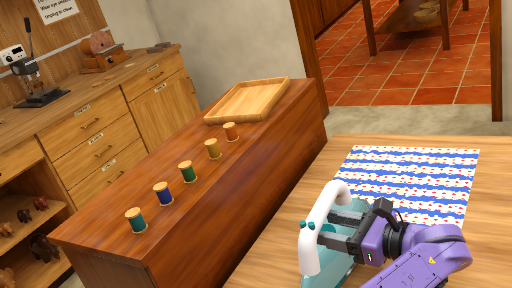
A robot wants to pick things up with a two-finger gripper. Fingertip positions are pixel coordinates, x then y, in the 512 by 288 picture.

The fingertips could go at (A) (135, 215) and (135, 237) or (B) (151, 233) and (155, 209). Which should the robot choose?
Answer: A

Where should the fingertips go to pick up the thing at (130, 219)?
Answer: [[126, 231], [151, 219]]

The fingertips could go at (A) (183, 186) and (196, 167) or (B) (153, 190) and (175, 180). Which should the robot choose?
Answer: A

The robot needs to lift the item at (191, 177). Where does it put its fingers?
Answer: [[178, 180], [200, 172]]

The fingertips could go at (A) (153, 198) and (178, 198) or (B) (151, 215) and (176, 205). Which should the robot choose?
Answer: A

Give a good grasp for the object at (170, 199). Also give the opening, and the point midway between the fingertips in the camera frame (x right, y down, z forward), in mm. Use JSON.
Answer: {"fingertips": [[153, 203], [177, 193]], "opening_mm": 50, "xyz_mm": [-180, 109, 877]}

